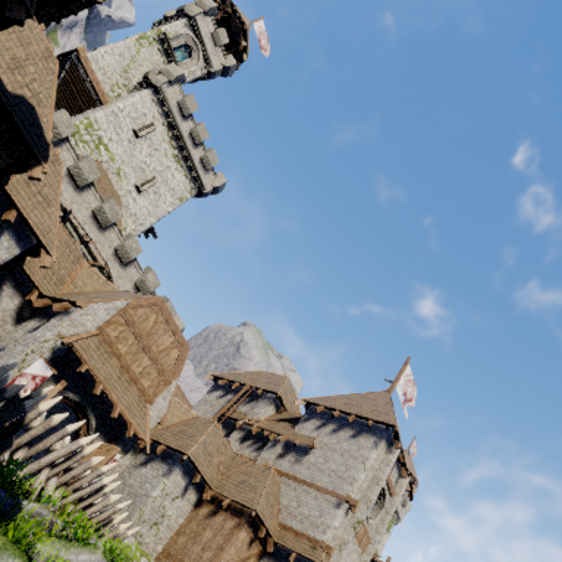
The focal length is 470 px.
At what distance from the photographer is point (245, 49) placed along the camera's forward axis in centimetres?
5563

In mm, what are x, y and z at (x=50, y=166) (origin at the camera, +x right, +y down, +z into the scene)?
(-8343, -4011, 18230)

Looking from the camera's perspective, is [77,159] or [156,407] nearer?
[156,407]

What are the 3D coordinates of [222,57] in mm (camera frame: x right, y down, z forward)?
(-5970, -22874, 52708)

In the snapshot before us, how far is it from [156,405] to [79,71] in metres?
31.9

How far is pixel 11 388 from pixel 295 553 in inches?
705

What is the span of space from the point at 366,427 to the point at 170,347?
44.8 feet

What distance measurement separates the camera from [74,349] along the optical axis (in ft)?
57.0

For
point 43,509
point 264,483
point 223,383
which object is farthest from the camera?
point 223,383

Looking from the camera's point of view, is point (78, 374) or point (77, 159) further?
point (77, 159)

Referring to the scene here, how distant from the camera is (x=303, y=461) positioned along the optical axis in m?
27.4

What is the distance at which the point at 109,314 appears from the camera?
1900 cm

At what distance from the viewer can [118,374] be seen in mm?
19162

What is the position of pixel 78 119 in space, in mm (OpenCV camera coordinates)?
(-15794, -12326, 39638)

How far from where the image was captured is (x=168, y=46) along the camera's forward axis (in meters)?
47.5

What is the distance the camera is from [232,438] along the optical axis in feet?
100

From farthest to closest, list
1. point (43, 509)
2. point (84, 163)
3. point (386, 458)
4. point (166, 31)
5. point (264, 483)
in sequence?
point (166, 31) > point (84, 163) > point (386, 458) > point (264, 483) > point (43, 509)

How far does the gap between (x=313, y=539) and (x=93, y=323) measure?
15.4 meters

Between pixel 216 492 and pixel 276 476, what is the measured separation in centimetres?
421

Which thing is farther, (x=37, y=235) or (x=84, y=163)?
(x=84, y=163)

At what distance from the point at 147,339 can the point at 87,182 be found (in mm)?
17113

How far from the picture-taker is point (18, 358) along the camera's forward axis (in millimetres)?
16408

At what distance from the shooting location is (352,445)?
27278mm
